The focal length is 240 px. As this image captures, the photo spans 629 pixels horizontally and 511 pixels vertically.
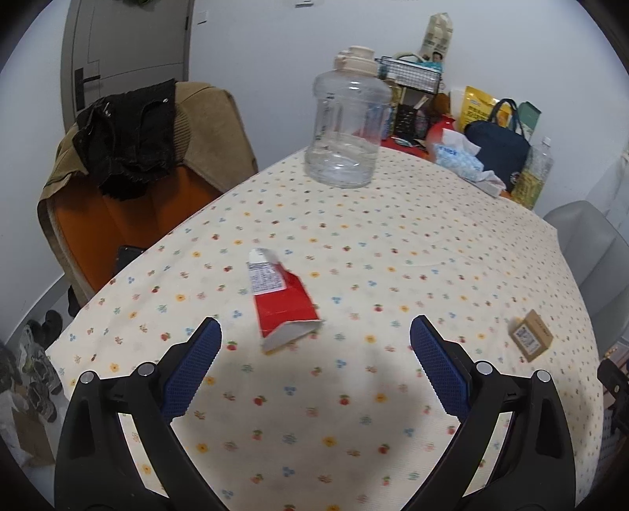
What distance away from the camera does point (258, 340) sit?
0.553 ft

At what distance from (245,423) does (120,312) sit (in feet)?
0.47

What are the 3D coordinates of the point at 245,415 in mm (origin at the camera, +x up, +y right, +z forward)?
(-105, -44, 125)

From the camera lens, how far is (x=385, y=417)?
13.2cm

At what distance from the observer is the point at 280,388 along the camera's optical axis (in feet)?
0.47

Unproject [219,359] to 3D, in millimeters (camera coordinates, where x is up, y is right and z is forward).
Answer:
(-77, -67, 152)

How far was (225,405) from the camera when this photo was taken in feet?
0.42

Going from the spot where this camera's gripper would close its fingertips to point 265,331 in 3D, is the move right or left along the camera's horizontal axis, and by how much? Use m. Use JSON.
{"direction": "left", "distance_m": 0.036}

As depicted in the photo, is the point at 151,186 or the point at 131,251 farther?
the point at 151,186

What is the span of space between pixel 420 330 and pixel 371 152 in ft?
1.06

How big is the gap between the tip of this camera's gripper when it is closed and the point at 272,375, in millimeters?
61

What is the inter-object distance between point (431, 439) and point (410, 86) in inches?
38.11

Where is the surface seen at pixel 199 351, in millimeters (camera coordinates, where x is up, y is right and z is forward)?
(-41, -47, 85)

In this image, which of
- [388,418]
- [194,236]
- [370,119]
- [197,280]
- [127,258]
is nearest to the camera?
[388,418]

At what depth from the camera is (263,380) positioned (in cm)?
14.6

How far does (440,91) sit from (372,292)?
98.0 centimetres

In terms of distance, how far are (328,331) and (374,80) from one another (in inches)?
13.28

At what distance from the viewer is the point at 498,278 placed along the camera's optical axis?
0.823 ft

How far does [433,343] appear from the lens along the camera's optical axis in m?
0.09

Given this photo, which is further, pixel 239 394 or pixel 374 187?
pixel 374 187

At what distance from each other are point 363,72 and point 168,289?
0.36 m

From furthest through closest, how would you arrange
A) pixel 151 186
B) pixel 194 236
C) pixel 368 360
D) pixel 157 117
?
pixel 151 186
pixel 157 117
pixel 194 236
pixel 368 360

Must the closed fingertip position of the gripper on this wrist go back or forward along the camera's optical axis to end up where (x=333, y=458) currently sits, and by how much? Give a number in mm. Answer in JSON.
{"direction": "back", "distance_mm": 22}

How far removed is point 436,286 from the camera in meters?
0.23

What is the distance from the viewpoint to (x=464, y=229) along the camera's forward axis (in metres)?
0.33

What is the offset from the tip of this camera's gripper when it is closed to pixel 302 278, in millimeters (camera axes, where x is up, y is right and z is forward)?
(10, -10, 91)

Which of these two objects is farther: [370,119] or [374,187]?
[374,187]
